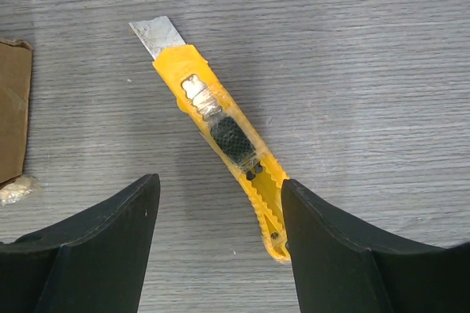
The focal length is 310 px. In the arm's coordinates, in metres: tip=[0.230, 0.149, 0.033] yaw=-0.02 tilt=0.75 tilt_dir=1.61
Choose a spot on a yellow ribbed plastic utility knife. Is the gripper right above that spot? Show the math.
Yellow ribbed plastic utility knife: pixel (203, 98)
Where the gripper would land: (221, 177)
Error right in the picture: about -0.008 m
Error up in the picture: about 0.043 m
Picture right, in the arm's axes = (cos(yaw), sin(yaw)) = (cos(-0.02), sin(-0.02)) = (1.000, -0.020)
Picture up, in the arm's axes = (-sin(yaw), cos(yaw)) = (0.020, 1.000)
Move = error right * picture right + error up * picture up = -0.008 * (1.000, -0.020) + 0.043 * (0.020, 1.000) = (-0.007, 0.043) m
Goal = tip + move = (0.230, 0.149) + (-0.007, 0.043) = (0.223, 0.192) m
Length of the move = sqrt((-0.007)^2 + 0.043^2) = 0.044 m
Lined up (within 0.02 m)? 0.044 >= 0.02, so no
